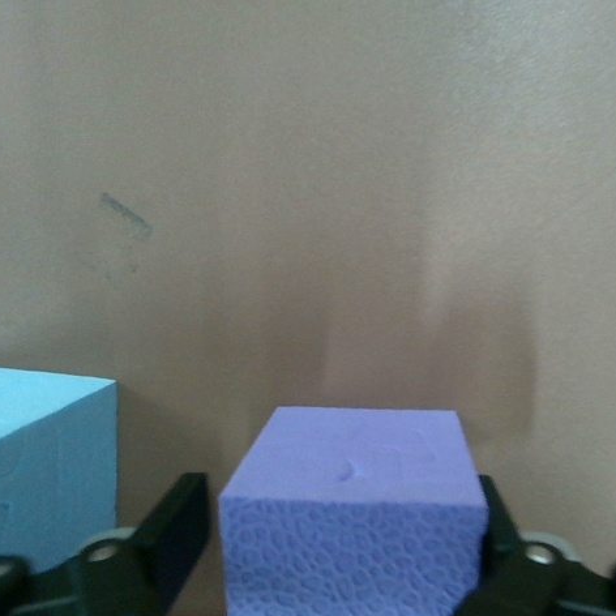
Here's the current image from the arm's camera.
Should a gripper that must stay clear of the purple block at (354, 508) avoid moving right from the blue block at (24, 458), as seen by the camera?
Yes
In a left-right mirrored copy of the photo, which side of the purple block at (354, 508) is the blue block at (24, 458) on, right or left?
Right
